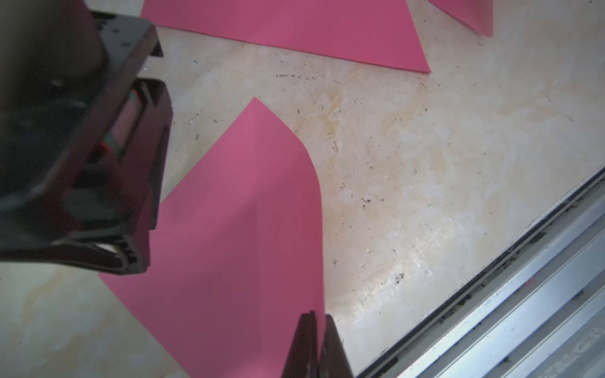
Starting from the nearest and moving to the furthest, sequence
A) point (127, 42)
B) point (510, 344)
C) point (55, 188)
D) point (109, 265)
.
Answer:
point (55, 188) → point (127, 42) → point (109, 265) → point (510, 344)

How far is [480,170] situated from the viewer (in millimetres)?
173

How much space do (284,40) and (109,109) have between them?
6.41 inches

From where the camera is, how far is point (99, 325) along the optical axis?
161mm

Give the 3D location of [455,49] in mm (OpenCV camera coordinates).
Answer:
(128, -119, 183)

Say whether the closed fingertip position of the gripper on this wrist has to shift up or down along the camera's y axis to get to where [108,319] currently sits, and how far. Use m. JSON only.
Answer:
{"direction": "down", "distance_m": 0.038}

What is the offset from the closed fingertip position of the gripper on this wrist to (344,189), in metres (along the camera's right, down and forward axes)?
(0.031, -0.055, 0.076)

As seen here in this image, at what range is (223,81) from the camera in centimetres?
17.9

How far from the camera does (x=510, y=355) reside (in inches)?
6.23

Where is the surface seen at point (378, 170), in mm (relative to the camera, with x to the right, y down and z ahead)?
(59, -19, 172)

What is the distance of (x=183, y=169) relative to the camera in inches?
6.77

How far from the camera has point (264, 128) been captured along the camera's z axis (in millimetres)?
176

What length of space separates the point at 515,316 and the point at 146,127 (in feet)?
0.860

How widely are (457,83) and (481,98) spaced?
23 mm

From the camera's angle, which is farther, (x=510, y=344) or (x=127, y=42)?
(x=510, y=344)

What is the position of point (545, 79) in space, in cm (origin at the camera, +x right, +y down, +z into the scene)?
(20.4, -9.4, 18.1)

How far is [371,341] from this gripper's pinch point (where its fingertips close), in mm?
97

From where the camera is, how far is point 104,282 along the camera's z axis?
0.163 metres

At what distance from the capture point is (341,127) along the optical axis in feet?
0.576

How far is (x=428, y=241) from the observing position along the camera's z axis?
6.60 inches

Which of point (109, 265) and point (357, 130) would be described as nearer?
point (109, 265)

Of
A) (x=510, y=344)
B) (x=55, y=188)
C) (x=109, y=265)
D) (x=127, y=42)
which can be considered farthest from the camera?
(x=510, y=344)

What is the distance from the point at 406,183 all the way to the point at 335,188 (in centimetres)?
5.8

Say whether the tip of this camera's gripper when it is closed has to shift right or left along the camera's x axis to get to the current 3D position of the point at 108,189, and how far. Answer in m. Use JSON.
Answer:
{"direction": "left", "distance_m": 0.056}

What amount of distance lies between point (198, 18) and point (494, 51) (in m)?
0.257

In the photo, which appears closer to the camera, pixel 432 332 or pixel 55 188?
pixel 55 188
